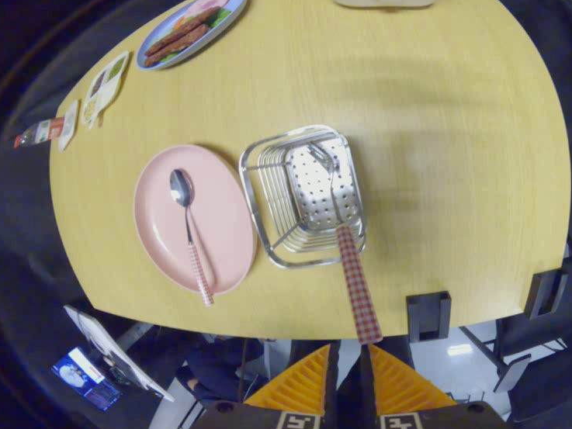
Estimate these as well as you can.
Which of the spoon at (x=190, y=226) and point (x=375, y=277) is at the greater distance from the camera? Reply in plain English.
The spoon at (x=190, y=226) is deeper.
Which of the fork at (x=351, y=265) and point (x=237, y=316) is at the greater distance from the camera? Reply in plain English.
Point (x=237, y=316) is deeper.
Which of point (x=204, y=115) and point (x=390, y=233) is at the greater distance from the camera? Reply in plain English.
Point (x=204, y=115) is deeper.
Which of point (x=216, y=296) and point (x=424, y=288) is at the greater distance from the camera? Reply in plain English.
Point (x=216, y=296) is deeper.
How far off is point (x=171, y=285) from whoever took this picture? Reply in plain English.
Depth: 14.7 inches.
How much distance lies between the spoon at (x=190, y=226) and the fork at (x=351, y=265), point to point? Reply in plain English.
Looks like 9.9 inches.
